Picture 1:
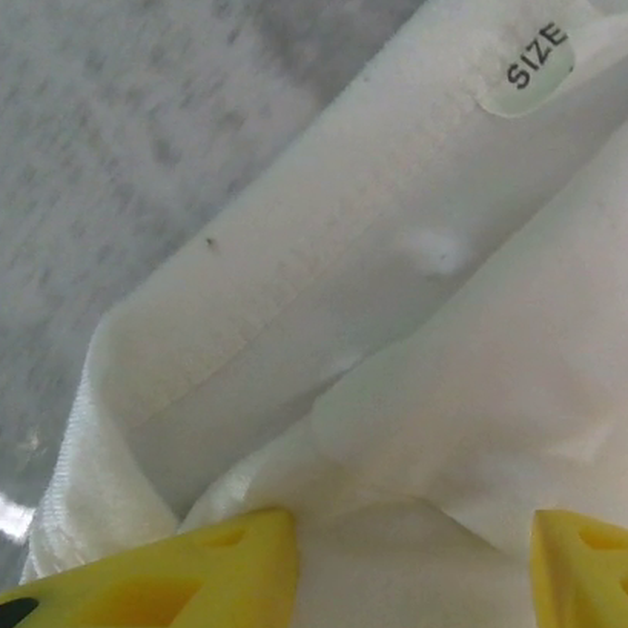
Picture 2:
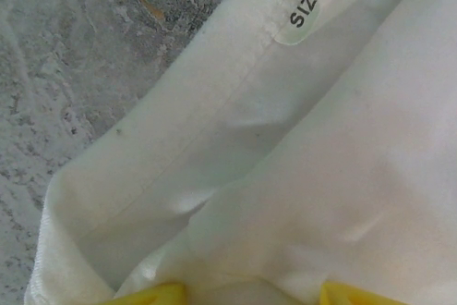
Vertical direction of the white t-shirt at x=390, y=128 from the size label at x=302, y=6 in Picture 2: down
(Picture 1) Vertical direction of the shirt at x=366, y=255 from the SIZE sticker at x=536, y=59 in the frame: down
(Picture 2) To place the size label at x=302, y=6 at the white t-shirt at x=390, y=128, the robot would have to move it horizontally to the right in the image.
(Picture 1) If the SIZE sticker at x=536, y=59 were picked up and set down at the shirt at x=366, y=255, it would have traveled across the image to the left.
